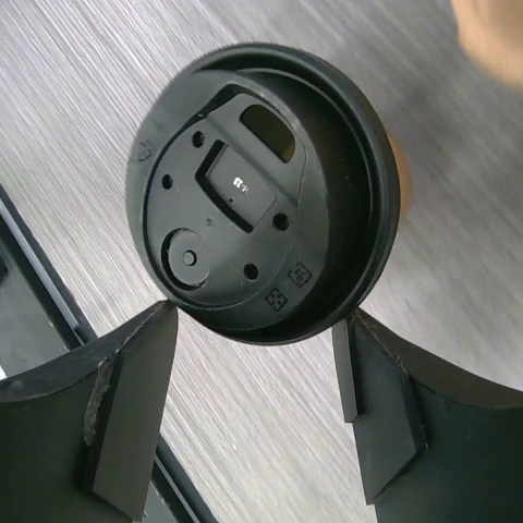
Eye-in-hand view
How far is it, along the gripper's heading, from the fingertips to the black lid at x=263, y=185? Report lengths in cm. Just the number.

0.5

